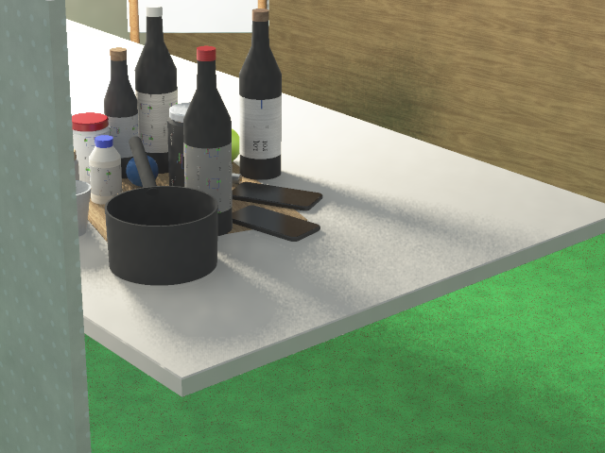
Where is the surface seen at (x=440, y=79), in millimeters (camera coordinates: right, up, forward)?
(501, 532, 4689)

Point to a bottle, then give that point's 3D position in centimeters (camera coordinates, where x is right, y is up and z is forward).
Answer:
(155, 89), at (-26.1, 24.4, 230.0)

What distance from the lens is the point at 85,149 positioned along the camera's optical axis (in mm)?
2250

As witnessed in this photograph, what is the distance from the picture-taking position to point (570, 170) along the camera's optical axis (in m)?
4.421

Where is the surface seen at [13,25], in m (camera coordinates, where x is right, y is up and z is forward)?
(-0.317, 0.221, 1.425)

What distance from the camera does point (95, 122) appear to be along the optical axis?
2.244 m

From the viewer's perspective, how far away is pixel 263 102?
89.82 inches

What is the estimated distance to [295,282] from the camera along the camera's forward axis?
1.929 meters

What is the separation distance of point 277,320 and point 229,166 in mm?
350

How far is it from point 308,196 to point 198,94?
317mm

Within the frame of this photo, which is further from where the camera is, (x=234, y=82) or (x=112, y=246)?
(x=234, y=82)

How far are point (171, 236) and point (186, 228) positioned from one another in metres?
0.025

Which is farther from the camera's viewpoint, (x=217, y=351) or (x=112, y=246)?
(x=112, y=246)

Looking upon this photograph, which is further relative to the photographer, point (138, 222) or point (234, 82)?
point (234, 82)

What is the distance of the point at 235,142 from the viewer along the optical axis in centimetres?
238.4

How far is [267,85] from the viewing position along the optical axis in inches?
89.44

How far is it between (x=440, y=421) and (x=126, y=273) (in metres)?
1.420

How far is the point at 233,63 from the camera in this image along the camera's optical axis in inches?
212.57
